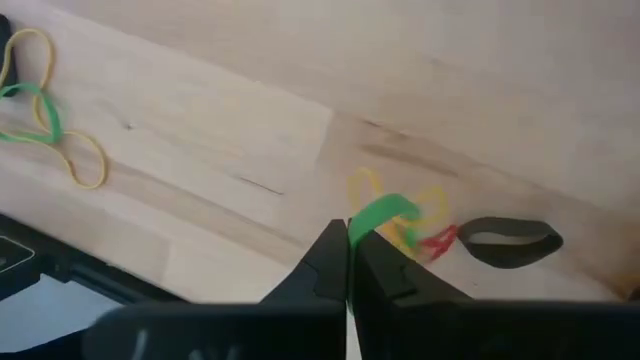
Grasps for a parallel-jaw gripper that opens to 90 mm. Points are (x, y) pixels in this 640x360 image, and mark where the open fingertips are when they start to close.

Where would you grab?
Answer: [[499, 274], [508, 206]]

